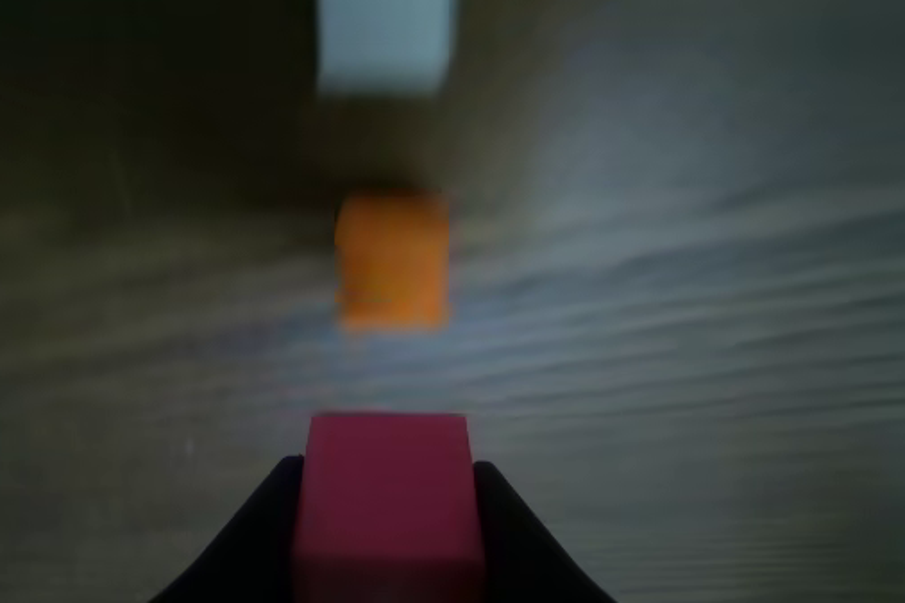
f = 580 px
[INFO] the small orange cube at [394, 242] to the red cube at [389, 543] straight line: 7.0 centimeters
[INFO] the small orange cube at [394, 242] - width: 2.5 centimeters
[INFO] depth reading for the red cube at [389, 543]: 7.7 centimeters
